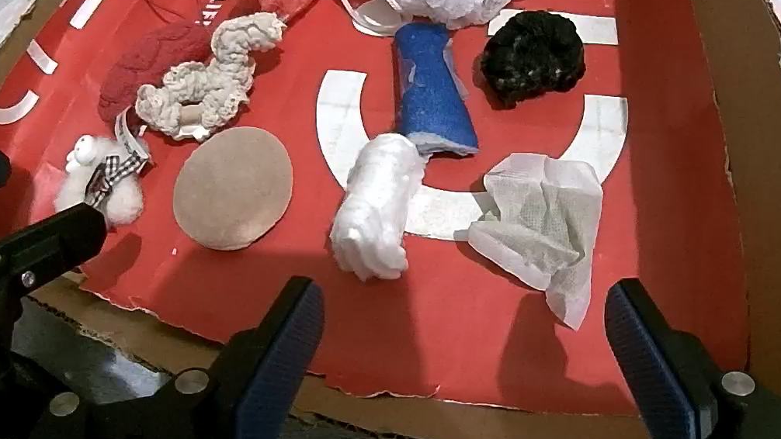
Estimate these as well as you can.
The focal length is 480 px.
[request] For a two-finger grasp, how wide is the blue roll?
[reply] I'd estimate 2.5 centimeters.
[request] How wide does the black scrunchie measure?
[reply] Around 4.3 centimeters across.
[request] If I drew a straight line from the black scrunchie near (536, 56) to the blue roll near (436, 122), how long would it be?
[reply] Approximately 4.8 centimeters.
[request] Need the closer of the white cotton wad near (368, 230) and the blue roll to the camera.
[reply] It looks like the white cotton wad is nearer.
